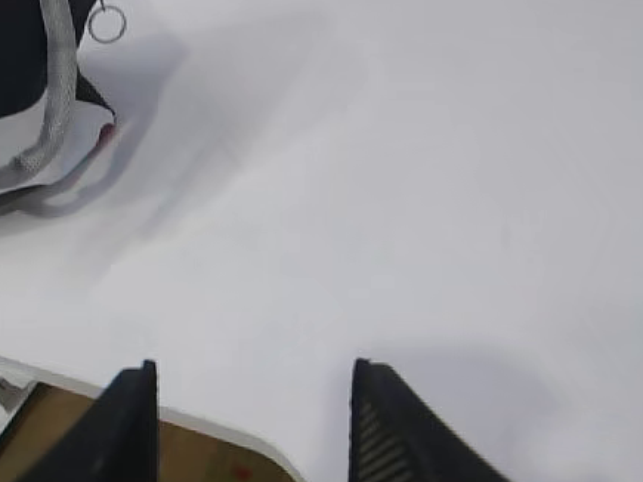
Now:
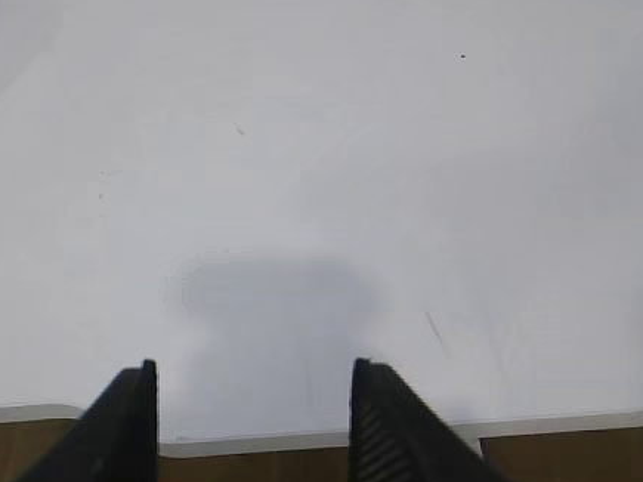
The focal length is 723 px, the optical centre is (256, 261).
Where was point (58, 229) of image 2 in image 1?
[302, 278]
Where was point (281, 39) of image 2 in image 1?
[570, 159]
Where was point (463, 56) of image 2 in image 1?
out of view
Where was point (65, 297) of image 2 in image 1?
[291, 342]
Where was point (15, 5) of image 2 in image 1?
[324, 64]
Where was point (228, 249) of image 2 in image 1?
[456, 350]
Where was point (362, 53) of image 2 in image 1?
out of view
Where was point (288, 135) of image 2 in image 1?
[551, 257]
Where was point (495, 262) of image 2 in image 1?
out of view
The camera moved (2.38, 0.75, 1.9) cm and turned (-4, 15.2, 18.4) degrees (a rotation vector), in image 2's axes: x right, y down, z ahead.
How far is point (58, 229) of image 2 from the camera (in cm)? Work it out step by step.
Same point in image 1: (302, 278)
Lens distortion: small
With the camera's turn undone = (302, 278) rotated by (4, -15.2, -18.4) degrees = (106, 243)
Shift in x = 106 - 58 = 48 px
Pixels from centre = 106 - 256 = -150 px
Depth = (focal length * move right - pixels from centre * move ahead) / shift = (723 * 2.38 - (-150) * 1.9) / 48 = (1720.74 - (-285)) / 48 = 2005.74 / 48 = 41.8 cm
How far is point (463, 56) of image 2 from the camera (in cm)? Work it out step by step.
Same point in image 1: out of view, so can't triangulate
Depth by eye ≈ 46.9 cm
